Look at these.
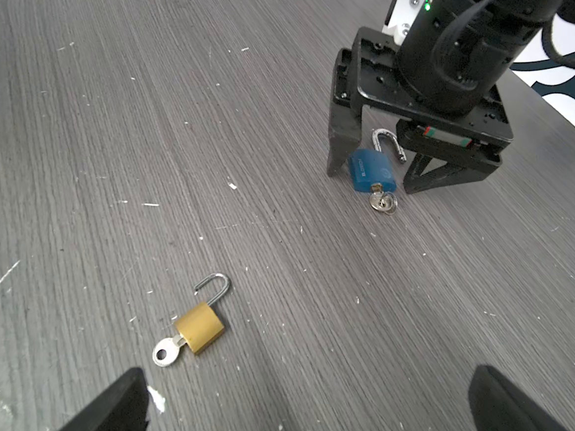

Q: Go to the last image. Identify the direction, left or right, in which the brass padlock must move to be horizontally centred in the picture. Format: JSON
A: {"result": "right"}
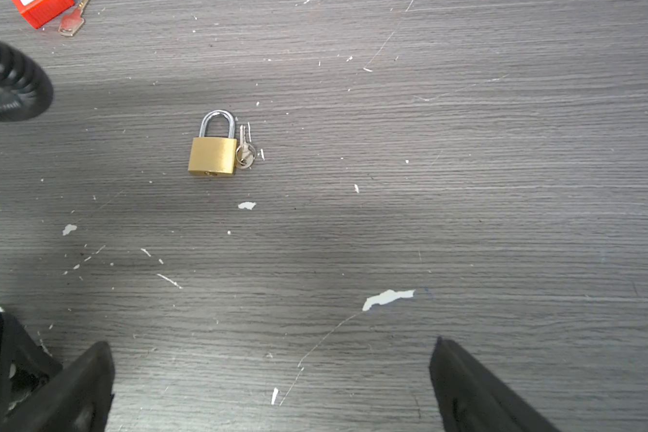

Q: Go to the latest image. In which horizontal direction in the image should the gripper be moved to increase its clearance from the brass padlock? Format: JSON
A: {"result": "right"}
